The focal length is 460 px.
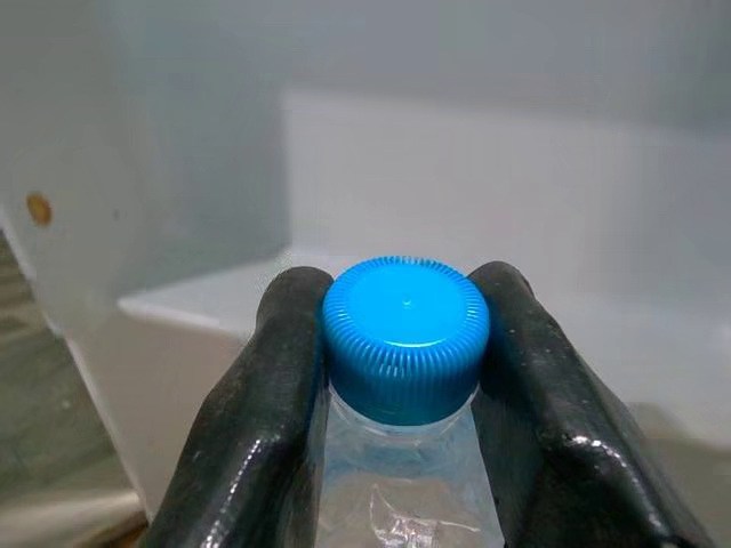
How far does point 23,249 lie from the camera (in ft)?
0.712

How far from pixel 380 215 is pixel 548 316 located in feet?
0.559

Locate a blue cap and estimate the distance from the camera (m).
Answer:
(406,333), 0.074 m

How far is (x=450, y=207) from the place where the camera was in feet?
0.744

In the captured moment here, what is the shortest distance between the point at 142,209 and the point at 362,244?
127mm

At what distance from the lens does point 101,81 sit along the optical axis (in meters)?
0.224

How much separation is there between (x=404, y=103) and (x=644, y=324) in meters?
0.150

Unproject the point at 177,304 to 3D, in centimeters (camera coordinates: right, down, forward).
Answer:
(-9.4, 1.8, 23.2)

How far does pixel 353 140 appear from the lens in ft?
0.738

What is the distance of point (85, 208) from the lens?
231 millimetres

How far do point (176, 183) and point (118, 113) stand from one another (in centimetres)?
4.5

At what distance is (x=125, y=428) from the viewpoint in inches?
11.71

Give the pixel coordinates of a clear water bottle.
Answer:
(406, 502)

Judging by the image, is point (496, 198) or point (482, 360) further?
point (496, 198)

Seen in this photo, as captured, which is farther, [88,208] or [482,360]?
[88,208]

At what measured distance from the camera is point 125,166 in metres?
0.246

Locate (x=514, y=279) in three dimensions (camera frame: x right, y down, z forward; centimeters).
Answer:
(2.9, 0.2, 8.6)

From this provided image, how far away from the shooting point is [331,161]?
0.234m
